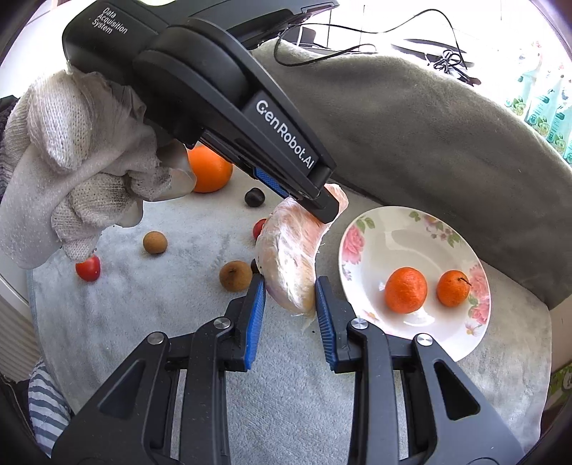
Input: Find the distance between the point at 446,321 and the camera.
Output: The depth is 15.6 cm.
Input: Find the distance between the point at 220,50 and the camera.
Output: The depth is 4.2 cm.
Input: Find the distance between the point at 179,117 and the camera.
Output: The depth is 7.1 cm.
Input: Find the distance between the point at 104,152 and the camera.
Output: The depth is 5.5 cm.
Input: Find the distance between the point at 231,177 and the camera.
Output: The depth is 30.9 cm.
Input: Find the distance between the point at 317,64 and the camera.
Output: The depth is 20.1 cm.
